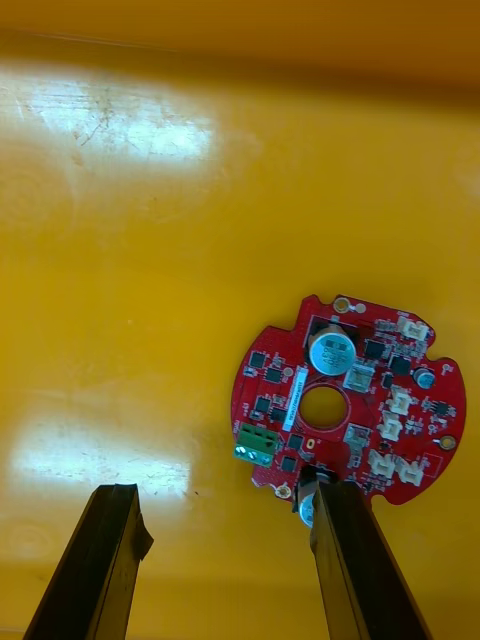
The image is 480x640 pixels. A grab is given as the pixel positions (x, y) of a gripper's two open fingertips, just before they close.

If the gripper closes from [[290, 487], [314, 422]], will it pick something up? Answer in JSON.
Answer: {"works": false, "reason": "misses"}

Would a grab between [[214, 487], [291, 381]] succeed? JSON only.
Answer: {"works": true}

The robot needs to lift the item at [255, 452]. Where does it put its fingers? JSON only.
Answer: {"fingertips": [[244, 471], [266, 406]]}

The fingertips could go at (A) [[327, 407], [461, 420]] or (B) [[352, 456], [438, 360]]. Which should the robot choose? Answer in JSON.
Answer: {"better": "A", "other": "blocked"}

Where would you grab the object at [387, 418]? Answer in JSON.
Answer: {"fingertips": [[356, 400], [429, 421]]}

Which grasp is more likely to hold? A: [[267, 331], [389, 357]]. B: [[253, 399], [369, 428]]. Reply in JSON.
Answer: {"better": "A", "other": "misses"}

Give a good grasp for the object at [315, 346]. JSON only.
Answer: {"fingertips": [[279, 358], [378, 326]]}

